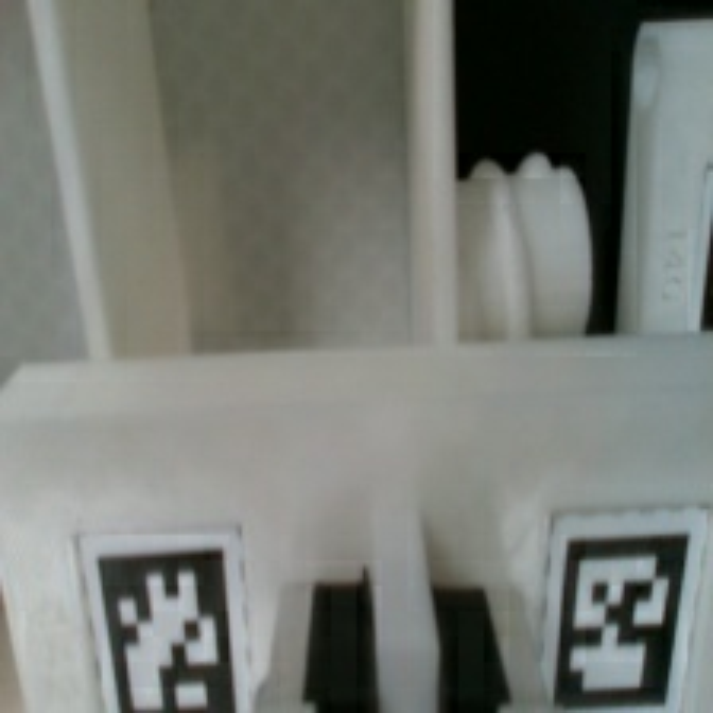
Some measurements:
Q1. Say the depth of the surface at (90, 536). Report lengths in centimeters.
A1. 7.2 cm.

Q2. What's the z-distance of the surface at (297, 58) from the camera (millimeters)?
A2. Depth: 119 mm.

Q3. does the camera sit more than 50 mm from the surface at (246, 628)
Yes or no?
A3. yes

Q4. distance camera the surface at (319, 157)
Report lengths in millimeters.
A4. Approximately 123 mm.

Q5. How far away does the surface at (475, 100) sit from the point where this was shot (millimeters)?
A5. Approximately 122 mm.

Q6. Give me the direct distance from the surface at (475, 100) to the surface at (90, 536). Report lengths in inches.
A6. Just about 3.8 in.

